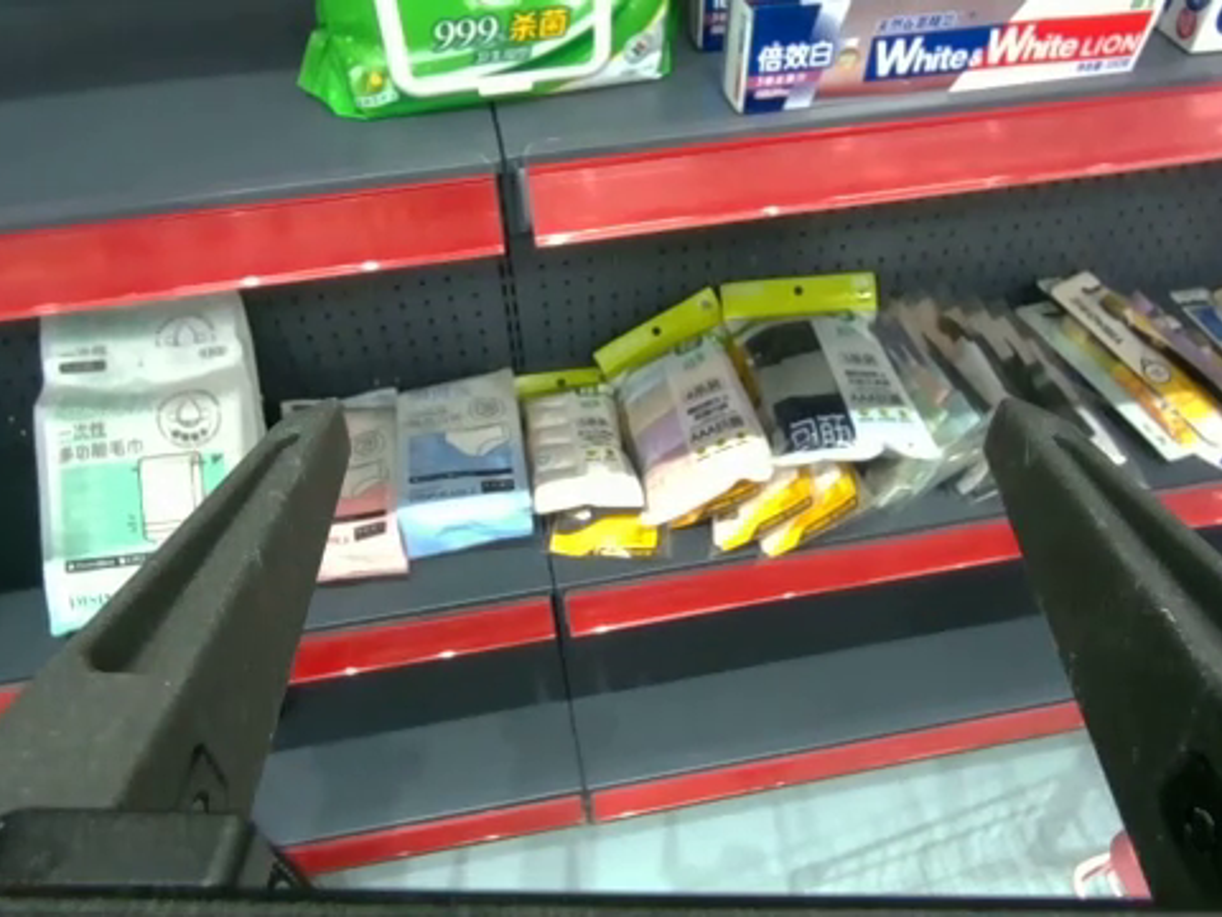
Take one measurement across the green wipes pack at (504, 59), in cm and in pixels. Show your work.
Actual span: about 20.1 cm
Opposite edges: (306, 59), (668, 59)
Span in the image = 668 - 306 = 362 px
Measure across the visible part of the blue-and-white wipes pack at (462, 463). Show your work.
Actual span: about 11.0 cm
Opposite edges: (404, 471), (523, 455)
Span in the image = sqrt((523 - 404)^2 + (471 - 455)^2) = 120 px
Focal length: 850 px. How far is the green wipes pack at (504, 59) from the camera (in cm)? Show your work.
Depth = focal length * actual span / span in the image = 850 * 20.1 / 362 = 47.2 cm
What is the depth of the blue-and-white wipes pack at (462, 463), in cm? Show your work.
Depth = focal length * actual span / span in the image = 850 * 11.0 / 120 = 77.9 cm
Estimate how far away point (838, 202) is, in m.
0.454
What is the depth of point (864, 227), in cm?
88.2
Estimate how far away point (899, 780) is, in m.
1.099
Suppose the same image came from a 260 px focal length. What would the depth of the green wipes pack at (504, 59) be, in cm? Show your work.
Depth = focal length * actual span / span in the image = 260 * 20.1 / 362 = 14.4 cm
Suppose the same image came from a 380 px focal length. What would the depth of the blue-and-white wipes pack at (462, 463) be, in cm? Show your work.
Depth = focal length * actual span / span in the image = 380 * 11.0 / 120 = 34.8 cm
